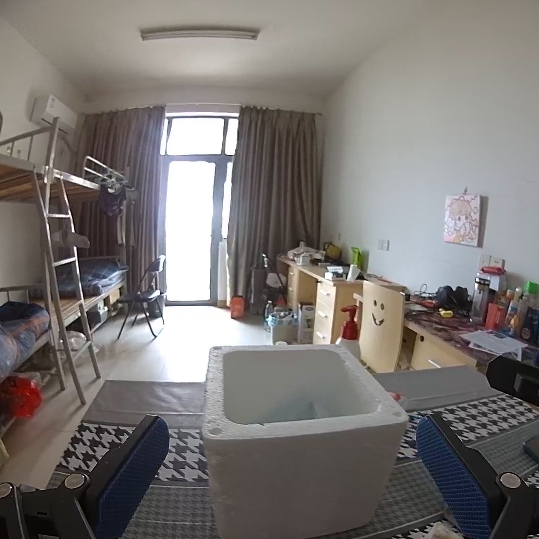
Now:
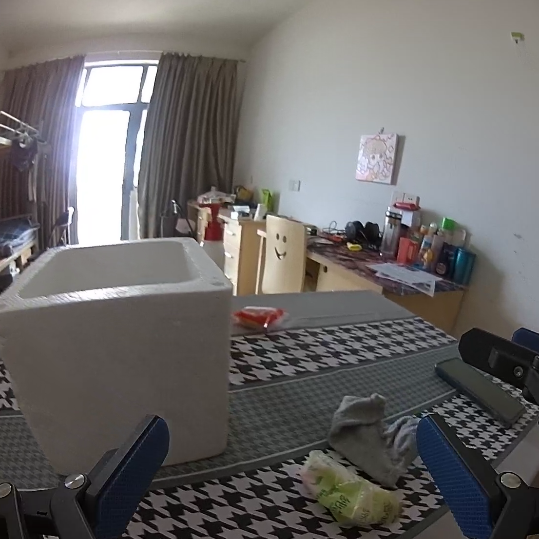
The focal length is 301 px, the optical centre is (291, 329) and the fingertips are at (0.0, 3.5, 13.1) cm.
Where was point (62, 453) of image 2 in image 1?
[237, 529]
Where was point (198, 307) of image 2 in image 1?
[384, 434]
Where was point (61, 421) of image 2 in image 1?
[251, 509]
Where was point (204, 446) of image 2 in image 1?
[356, 520]
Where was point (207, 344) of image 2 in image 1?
[382, 456]
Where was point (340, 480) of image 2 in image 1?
out of view
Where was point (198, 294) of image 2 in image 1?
[387, 426]
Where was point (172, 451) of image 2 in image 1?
[331, 525]
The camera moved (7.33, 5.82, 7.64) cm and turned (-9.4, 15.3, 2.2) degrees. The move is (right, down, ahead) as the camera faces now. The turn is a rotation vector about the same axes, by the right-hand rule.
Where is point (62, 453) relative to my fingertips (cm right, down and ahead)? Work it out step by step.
Match in image 1: (237, 529)
Lens distortion: too large to triangulate
Depth ≈ 17.3 cm
Right of the camera ≈ -18.4 cm
Down from the camera ≈ 9.9 cm
From the fingertips = (right, down, depth) - fingertips = (-18.4, 9.9, 17.3) - (0.0, 3.5, 13.1) = (-18.4, 6.4, 4.2) cm
Between the fingers? no
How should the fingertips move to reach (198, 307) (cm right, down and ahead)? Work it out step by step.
Match in image 1: (384, 434)
Lens distortion: too large to triangulate
Depth ≈ 18.1 cm
Right of the camera ≈ -5.9 cm
Down from the camera ≈ -1.4 cm
From the fingertips = (right, down, depth) - fingertips = (-5.9, -1.4, 18.1) - (0.0, 3.5, 13.1) = (-5.9, -4.9, 5.0) cm
Between the fingers? no
